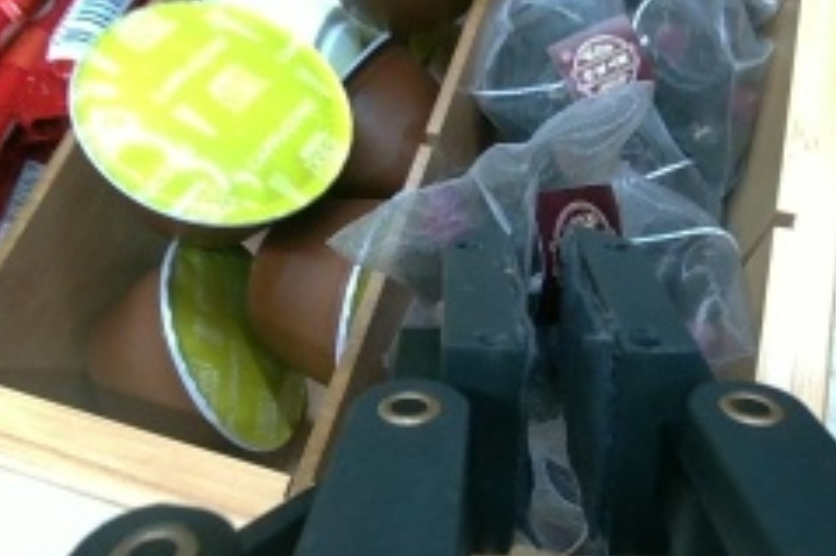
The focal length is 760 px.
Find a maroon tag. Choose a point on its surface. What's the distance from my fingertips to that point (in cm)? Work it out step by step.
Where the fingertips would meet: pixel (527, 281), depth ~ 11.2 cm
Maroon tag: pixel (599, 54), depth ~ 17.6 cm
Forward = object depth - fingertip depth = 17.6 - 11.2 = 6.4 cm
Right of the fingertips ~ 2.2 cm
Down from the fingertips ~ -4.9 cm
Distance = sqrt(forward**2 + right**2 + down**2) = sqrt(6.4**2 + 2.2**2 + (-4.9)**2) = 8.4 cm
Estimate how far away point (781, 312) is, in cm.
13.3
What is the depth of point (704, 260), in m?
0.15
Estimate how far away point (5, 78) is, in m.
0.17
